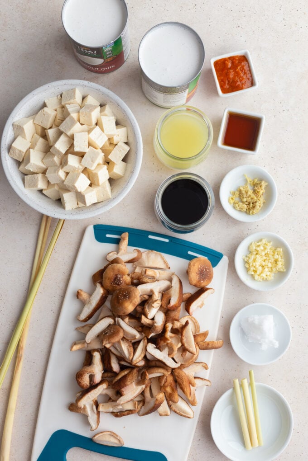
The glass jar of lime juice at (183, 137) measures 7 centimetres across.
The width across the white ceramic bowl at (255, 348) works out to 8 centimetres.
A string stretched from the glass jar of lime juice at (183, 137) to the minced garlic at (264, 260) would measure 19 centimetres.
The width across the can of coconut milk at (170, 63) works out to 8 centimetres.
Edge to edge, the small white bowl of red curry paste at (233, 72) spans 7 centimetres.
